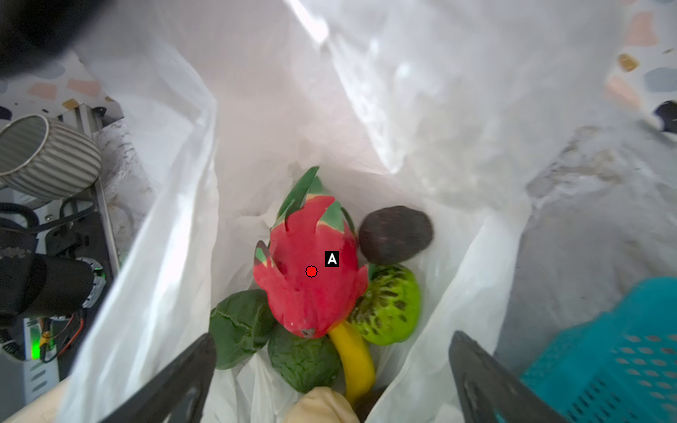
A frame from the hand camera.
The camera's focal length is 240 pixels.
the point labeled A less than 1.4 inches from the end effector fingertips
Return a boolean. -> false
